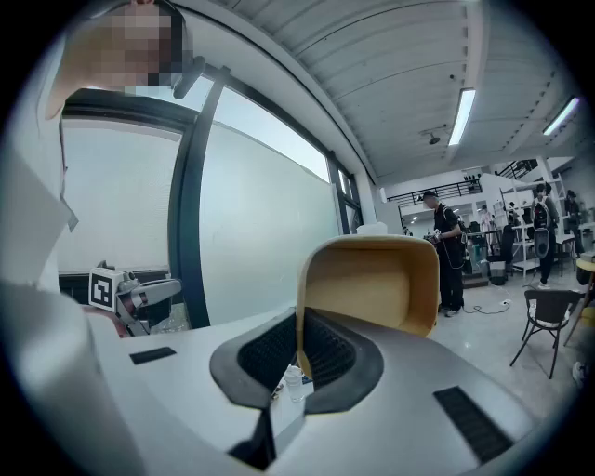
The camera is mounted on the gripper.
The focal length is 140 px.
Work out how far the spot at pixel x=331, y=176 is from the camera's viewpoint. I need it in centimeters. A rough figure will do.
188 centimeters.
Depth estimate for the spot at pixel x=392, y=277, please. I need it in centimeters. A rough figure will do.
14 centimeters.
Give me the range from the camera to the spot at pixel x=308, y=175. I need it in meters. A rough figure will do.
1.42 meters.
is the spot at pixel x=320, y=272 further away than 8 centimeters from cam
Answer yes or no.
Yes.
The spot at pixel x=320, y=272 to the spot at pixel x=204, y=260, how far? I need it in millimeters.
664 millimeters.
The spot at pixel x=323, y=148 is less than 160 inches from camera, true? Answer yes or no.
Yes.
